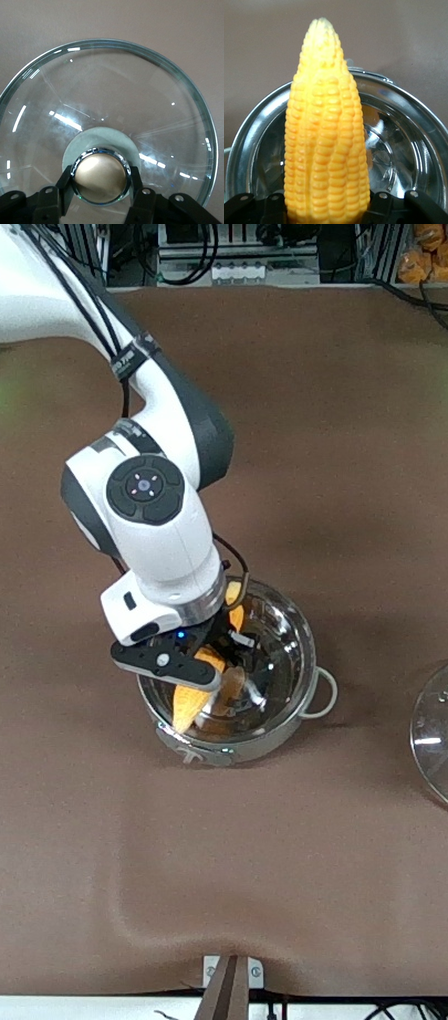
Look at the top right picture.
**Estimate how far from the lens the corn seen at column 327, row 140 is.**
Close to 87 mm.

**Quick one: depth of the shiny pot seen at column 418, row 140?**
It's 171 mm away.

**I want the depth gap: how far behind the point at column 234, row 172 is the point at column 285, row 35?**
By about 129 mm.

**Along the viewing direction, how far away is the point at column 296, row 108?**
I'd estimate 93 mm.

**Depth reading at the point at column 362, row 142?**
Roughly 93 mm from the viewpoint.

**How long would a straight line from the corn seen at column 327, row 140 to the point at column 234, row 172 be?**
My estimate is 143 mm.

**Distance from camera: which is greater, the point at column 245, row 93 or the point at column 244, row 142?**
The point at column 245, row 93 is the more distant one.

